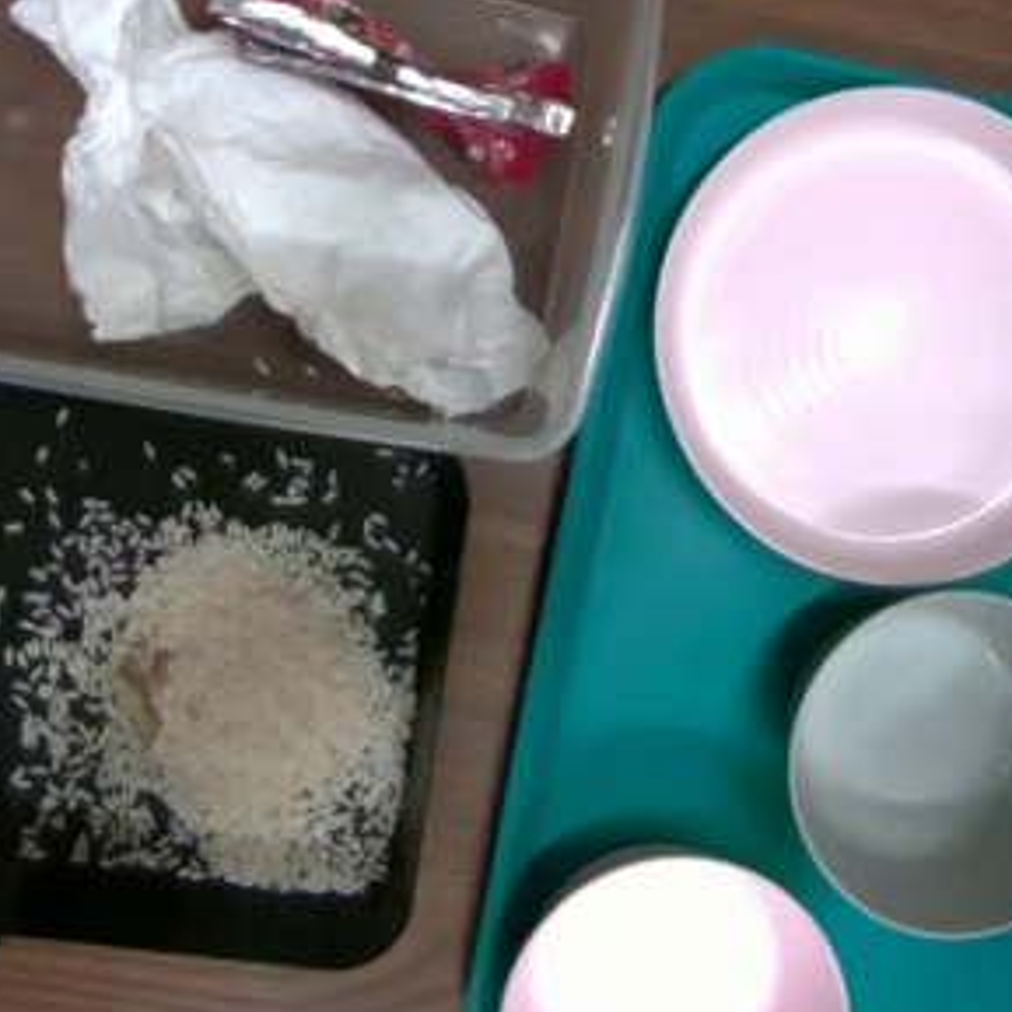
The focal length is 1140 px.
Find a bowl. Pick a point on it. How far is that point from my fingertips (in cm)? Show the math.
Where the fingertips would meet: pixel (556, 805), depth: about 9.5 cm
Bowl: pixel (954, 691), depth: about 43.4 cm
Forward = object depth - fingertip depth = 43.4 - 9.5 = 33.9 cm
Right of the fingertips: about 14.8 cm
Down from the fingertips: about 7.6 cm
Total distance = sqrt(forward^2 + right^2 + down^2) = sqrt(33.9^2 + 14.8^2 + 7.6^2) = 37.8 cm
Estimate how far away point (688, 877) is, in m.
0.389
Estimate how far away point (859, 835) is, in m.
0.418
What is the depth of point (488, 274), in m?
0.403
